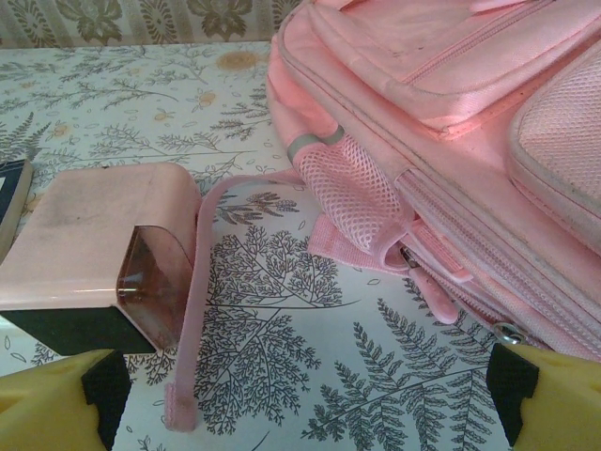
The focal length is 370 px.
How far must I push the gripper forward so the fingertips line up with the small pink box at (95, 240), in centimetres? About 6.0 centimetres.
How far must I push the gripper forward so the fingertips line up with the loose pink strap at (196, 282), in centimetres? About 7.2 centimetres.
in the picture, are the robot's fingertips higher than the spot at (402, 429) Yes.
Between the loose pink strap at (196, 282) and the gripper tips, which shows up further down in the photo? The gripper tips.
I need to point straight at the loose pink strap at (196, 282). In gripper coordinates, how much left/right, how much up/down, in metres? Left 0.049 metres, down 0.023 metres.
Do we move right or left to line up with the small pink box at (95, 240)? Left.
